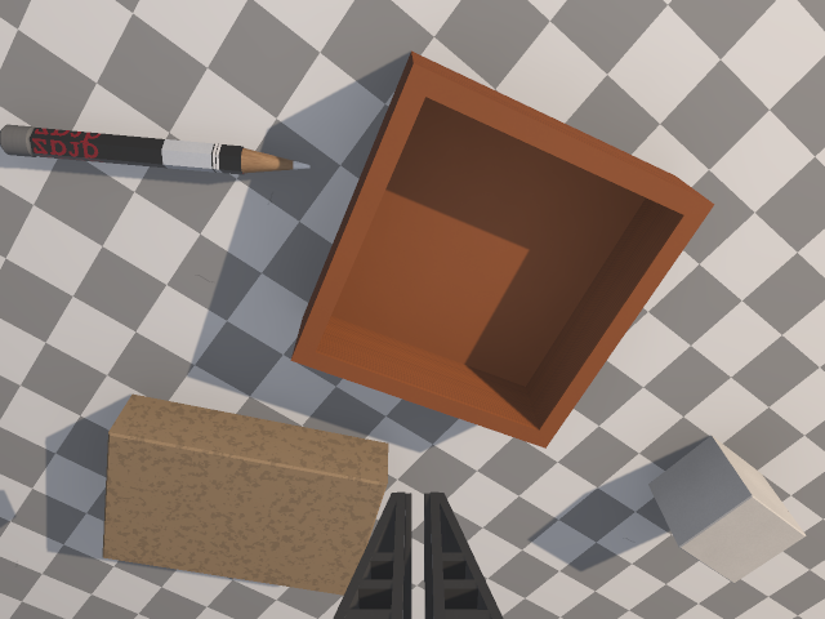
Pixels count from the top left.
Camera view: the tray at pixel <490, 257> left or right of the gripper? right
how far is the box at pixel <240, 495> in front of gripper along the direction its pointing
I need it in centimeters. 8.2 cm
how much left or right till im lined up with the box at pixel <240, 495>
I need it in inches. 2.8 in to the left
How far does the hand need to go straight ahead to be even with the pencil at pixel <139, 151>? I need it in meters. 0.101 m
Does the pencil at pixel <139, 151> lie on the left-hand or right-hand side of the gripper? left
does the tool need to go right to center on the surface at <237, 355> no
